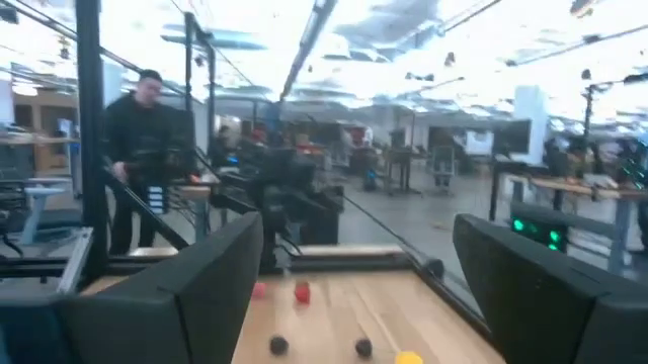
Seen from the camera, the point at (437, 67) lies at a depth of 4.94 metres.
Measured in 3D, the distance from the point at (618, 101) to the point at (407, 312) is 4.27 metres.
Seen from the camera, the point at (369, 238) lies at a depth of 3.95 metres.
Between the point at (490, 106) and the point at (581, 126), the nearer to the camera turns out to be the point at (581, 126).
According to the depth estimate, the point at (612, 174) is 3.10 metres from the camera.
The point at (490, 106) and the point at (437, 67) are 0.97 metres apart.
